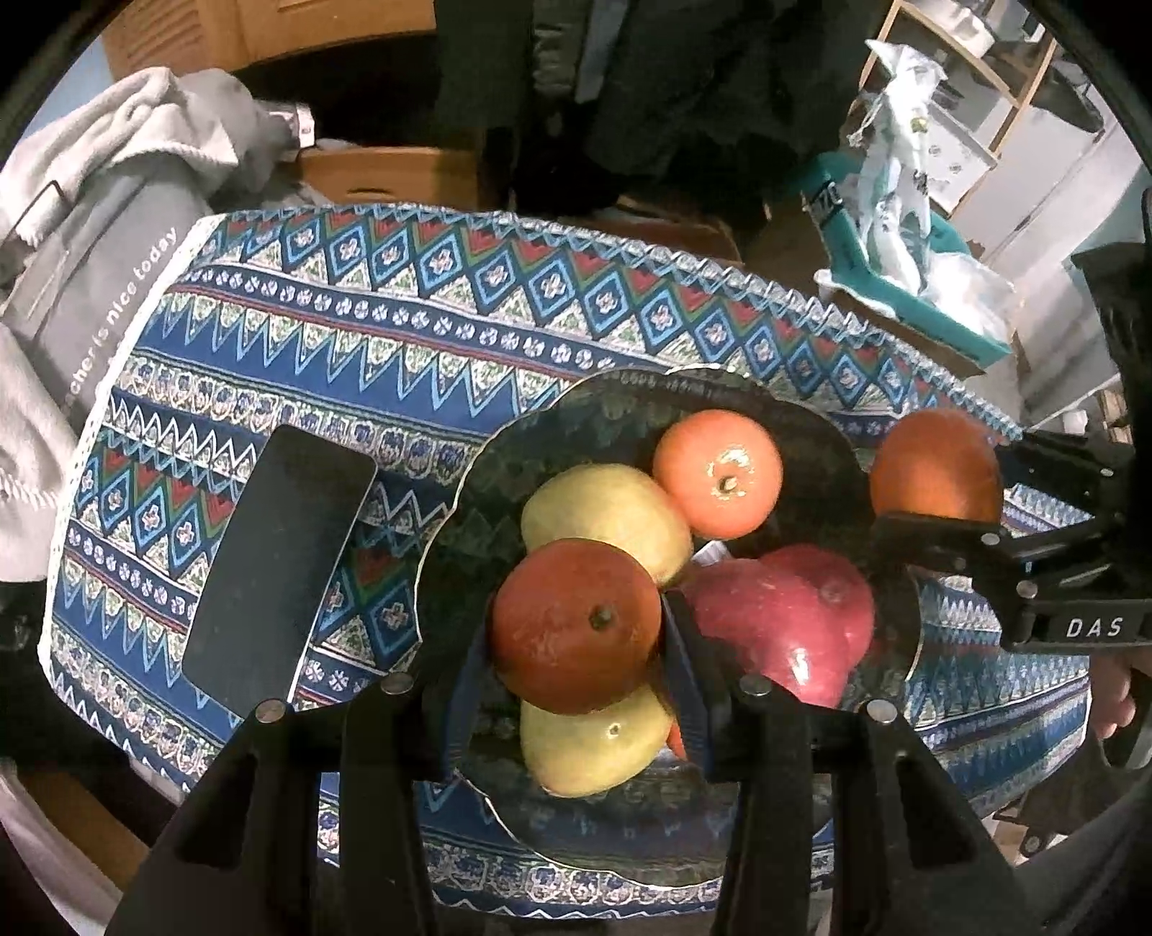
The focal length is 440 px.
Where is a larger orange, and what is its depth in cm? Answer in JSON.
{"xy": [937, 469], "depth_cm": 11.3}
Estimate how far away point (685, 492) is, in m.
0.190
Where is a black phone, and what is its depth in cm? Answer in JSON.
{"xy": [281, 562], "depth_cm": 18.6}
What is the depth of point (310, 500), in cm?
20.0
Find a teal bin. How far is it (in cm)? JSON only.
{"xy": [898, 297], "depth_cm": 35.7}
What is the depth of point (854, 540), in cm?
20.1
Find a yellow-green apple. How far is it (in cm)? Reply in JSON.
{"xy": [602, 515], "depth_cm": 16.1}
